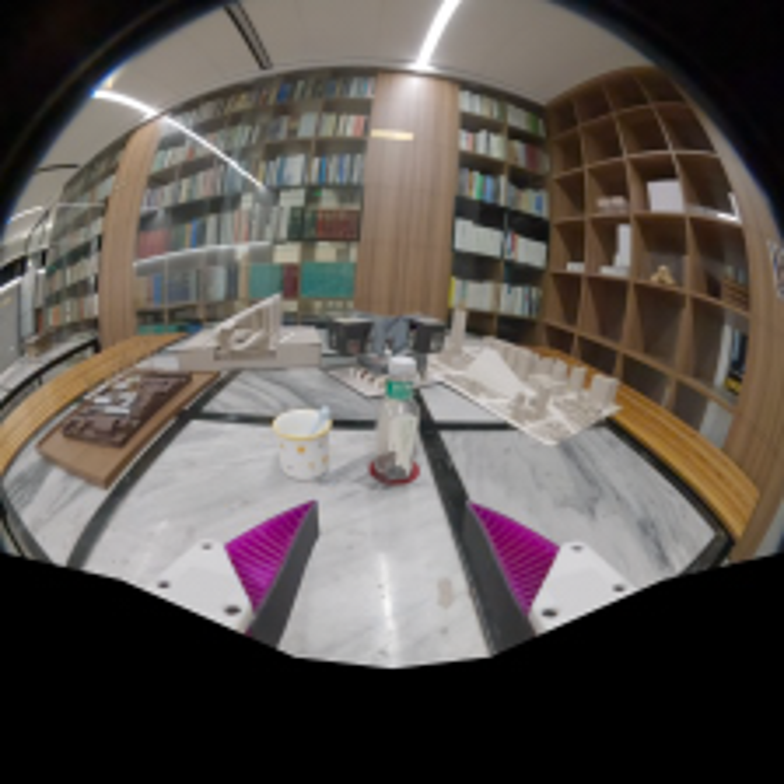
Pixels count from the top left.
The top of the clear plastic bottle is 20cm above the work surface.
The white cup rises 9cm from the work surface.
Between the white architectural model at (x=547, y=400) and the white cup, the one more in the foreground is the white cup.
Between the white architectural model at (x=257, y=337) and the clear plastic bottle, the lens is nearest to the clear plastic bottle.
